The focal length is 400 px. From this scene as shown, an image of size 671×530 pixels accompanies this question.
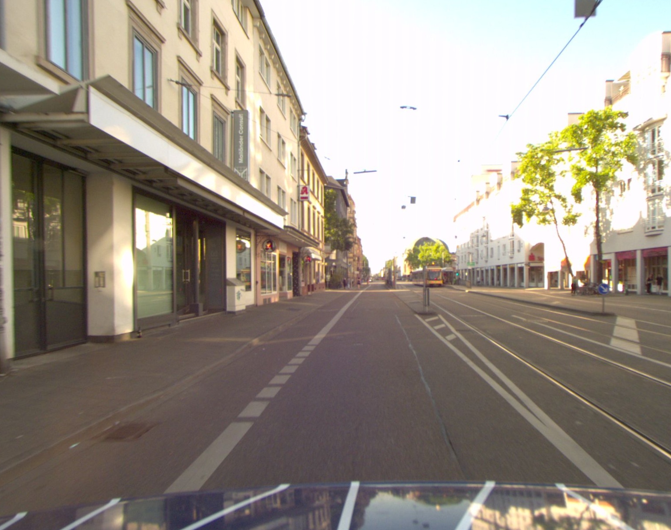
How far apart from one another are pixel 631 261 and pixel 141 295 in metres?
34.9

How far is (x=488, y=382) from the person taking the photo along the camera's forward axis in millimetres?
8244

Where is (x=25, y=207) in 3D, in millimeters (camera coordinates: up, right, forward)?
(996, -5439, 7408)

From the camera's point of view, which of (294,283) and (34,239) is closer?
(34,239)

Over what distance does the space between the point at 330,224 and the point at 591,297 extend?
27.4m

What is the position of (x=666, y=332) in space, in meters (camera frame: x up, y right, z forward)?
(-3.18, 15.57, 17.76)

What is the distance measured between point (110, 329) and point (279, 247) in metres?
14.6

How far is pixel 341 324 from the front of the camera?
14288mm

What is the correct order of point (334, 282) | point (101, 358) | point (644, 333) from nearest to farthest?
point (101, 358) < point (644, 333) < point (334, 282)

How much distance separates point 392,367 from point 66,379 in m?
6.60

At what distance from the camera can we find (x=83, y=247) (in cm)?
868

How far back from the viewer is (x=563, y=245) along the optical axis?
4193cm

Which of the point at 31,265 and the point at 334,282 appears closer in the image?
the point at 31,265

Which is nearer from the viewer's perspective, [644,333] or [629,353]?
[629,353]

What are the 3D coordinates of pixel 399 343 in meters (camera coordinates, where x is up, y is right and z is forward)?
(-2.73, 2.26, 13.59)

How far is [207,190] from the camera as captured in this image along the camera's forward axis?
1008 centimetres

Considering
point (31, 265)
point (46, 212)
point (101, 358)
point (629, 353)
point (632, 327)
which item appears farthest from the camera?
point (632, 327)

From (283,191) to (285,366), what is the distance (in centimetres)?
1754

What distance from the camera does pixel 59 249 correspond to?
8.26m

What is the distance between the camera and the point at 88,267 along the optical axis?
866cm

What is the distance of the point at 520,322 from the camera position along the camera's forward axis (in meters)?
21.6

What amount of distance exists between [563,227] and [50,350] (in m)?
45.9

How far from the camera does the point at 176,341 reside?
9.89m
